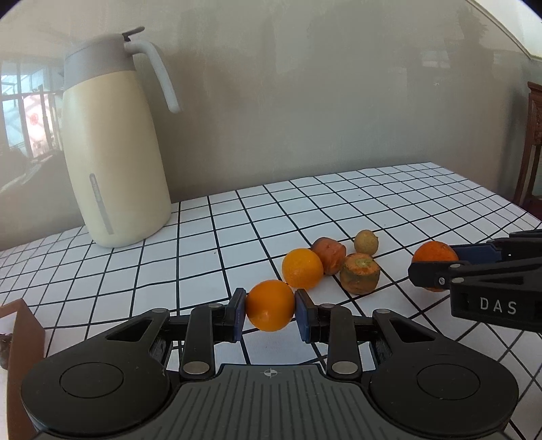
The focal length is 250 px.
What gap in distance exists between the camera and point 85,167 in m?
0.23

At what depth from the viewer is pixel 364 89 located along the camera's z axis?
0.42 meters

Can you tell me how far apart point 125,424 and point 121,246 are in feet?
1.00

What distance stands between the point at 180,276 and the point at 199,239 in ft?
0.21

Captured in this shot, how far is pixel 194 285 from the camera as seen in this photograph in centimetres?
22.8

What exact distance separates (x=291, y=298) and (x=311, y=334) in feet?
0.13

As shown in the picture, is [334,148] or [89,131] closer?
[89,131]

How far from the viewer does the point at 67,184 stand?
343 mm

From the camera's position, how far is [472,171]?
2.005ft

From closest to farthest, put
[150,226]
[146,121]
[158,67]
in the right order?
[158,67]
[146,121]
[150,226]

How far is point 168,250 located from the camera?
0.920ft

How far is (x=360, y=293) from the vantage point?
0.656ft

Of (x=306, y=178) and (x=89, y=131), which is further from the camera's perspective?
(x=306, y=178)

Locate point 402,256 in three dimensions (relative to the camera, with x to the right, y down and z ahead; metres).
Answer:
(0.138, 0.023, 0.241)

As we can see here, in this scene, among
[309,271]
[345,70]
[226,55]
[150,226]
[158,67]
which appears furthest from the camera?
[345,70]

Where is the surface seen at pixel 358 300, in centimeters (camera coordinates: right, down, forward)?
(7.3, 5.5, 19.9)

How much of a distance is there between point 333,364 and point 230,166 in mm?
403

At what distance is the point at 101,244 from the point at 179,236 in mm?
114

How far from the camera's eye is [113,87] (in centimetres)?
21.1

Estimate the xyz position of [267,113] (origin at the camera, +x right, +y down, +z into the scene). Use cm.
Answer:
(-0.6, -20.4, 39.8)

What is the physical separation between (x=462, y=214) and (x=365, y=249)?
0.22 metres

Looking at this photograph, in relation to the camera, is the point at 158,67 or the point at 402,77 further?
the point at 402,77

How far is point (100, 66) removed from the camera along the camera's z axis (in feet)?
0.63
